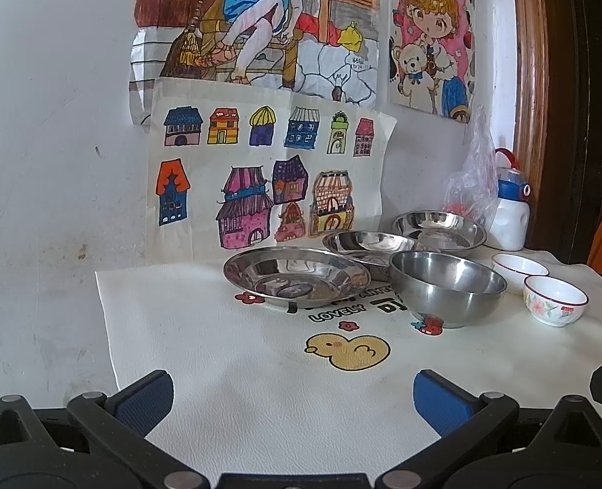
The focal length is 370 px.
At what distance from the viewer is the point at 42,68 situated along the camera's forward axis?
315mm

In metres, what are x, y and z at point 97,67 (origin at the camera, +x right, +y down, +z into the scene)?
(-0.232, -0.214, 0.353)

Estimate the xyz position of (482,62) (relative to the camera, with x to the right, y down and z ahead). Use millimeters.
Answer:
(405, -418, 696)

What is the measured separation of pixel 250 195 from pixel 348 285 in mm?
192

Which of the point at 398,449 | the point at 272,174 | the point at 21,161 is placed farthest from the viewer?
the point at 272,174

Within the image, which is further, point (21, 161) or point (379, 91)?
point (379, 91)

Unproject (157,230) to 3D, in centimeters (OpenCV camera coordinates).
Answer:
(-18.0, -2.0, 44.8)

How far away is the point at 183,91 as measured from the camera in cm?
41.6

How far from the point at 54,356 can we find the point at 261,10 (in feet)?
1.774

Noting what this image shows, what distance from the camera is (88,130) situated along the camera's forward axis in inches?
14.54

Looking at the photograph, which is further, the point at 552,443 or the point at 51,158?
the point at 51,158

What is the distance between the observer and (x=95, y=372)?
44.0 centimetres

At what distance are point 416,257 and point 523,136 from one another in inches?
20.75

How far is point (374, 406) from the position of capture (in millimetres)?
235

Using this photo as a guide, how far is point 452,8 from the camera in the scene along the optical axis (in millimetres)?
609

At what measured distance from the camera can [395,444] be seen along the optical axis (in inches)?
7.83

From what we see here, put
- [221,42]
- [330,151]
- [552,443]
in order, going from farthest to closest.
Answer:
[330,151], [221,42], [552,443]

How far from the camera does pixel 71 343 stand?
16.29 inches

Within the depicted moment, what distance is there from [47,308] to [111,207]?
0.512 feet

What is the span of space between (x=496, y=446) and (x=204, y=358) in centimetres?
24.1

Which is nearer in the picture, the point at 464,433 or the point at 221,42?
the point at 464,433

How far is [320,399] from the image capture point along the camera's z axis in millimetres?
240

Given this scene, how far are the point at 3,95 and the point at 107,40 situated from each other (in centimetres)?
13.8
